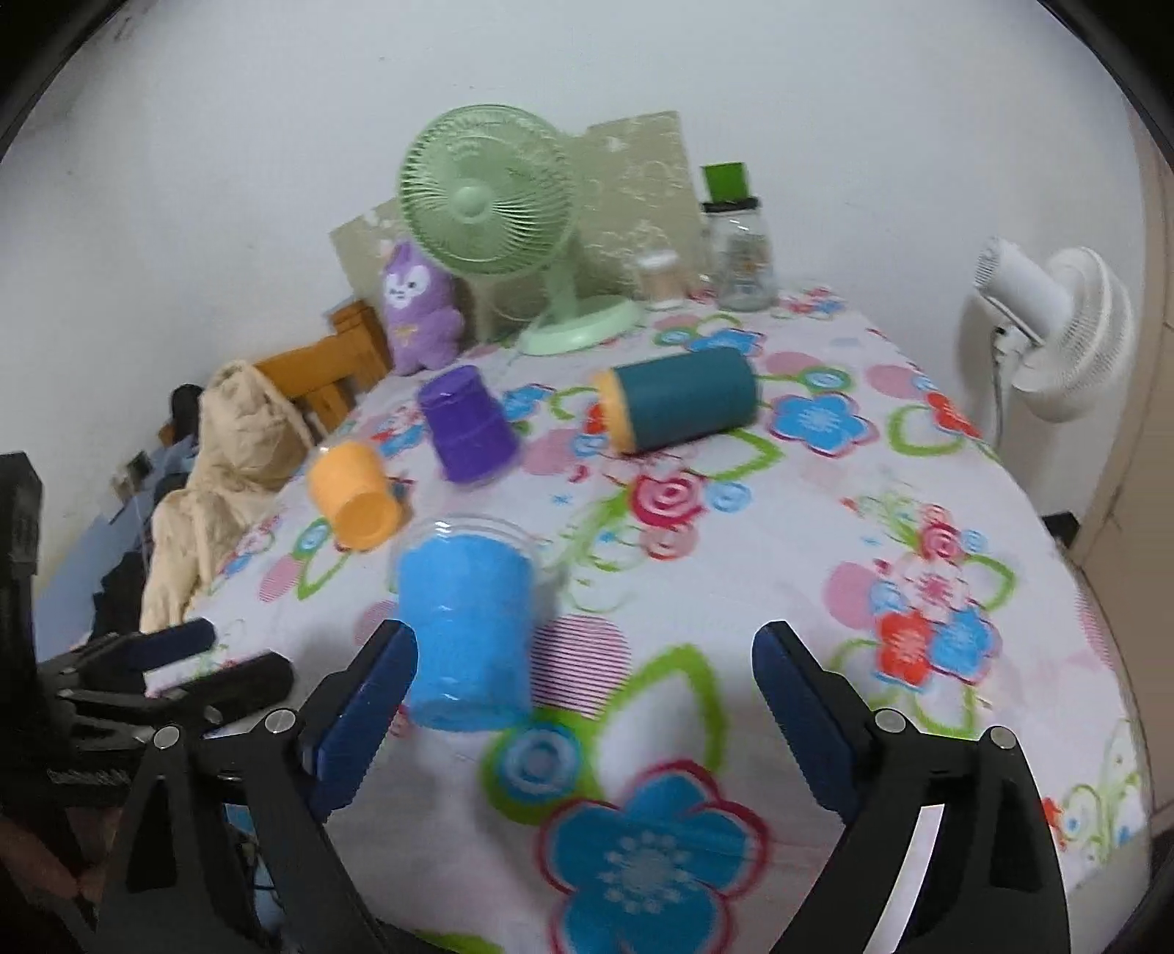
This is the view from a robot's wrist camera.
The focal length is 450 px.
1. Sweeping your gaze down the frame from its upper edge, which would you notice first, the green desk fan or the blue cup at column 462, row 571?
the green desk fan
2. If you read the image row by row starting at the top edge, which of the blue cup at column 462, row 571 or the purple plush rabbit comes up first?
the purple plush rabbit
